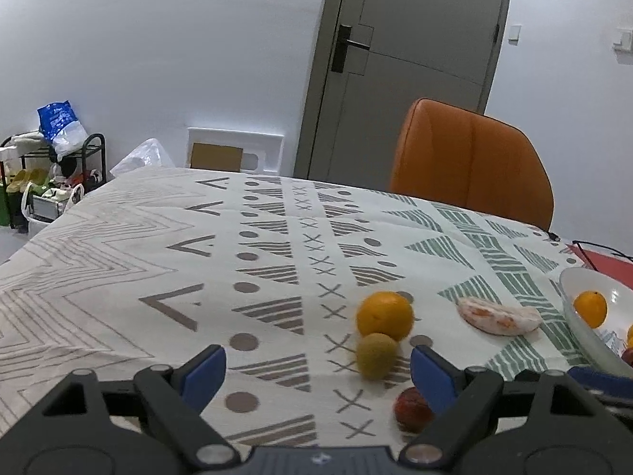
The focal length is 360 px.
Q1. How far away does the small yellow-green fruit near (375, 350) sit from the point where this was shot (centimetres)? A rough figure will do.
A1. 21 cm

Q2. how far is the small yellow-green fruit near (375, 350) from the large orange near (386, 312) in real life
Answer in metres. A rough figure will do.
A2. 0.03 m

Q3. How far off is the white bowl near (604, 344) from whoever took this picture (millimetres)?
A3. 217 mm

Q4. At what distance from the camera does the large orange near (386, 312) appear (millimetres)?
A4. 225 mm

